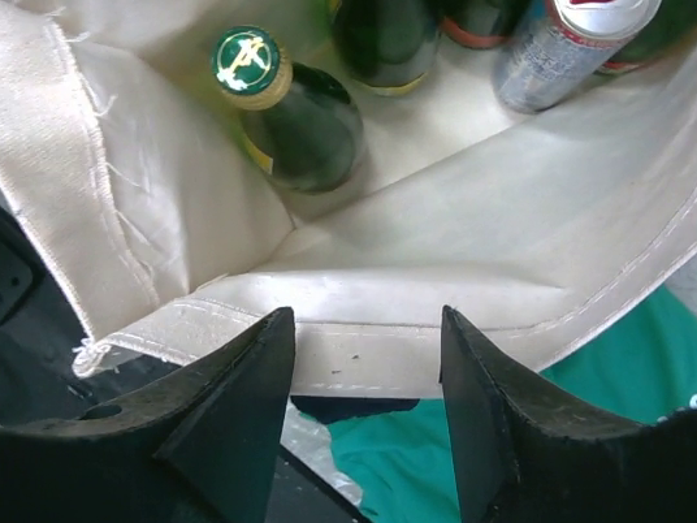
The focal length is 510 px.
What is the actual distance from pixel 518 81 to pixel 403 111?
8.4 cm

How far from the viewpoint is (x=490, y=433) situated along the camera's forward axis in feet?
0.251

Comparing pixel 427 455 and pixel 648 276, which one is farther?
pixel 427 455

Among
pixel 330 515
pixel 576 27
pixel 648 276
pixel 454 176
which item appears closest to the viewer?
pixel 648 276

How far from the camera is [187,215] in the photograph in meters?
0.200

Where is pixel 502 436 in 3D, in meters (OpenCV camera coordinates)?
(0.022, 0.025, 0.071)

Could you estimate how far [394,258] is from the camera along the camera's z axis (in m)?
0.279

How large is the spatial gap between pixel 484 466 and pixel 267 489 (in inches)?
2.42

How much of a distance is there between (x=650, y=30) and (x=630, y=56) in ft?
0.100

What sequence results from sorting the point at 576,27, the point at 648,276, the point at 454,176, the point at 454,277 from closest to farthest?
the point at 648,276, the point at 454,277, the point at 576,27, the point at 454,176

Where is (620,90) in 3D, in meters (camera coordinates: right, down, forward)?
(0.172, -0.108, 0.308)

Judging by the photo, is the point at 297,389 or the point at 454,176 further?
the point at 454,176

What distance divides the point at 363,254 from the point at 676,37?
0.211m

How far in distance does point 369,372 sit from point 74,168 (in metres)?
0.109

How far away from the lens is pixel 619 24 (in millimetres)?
220

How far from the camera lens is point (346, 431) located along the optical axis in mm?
343

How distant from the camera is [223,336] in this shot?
6.10 inches

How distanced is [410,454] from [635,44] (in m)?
0.286

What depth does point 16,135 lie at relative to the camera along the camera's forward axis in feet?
0.493

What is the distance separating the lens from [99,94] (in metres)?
0.163

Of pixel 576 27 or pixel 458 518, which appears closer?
pixel 576 27

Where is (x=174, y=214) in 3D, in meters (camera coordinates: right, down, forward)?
(-0.063, -0.017, 0.189)

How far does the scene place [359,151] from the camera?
0.307 m
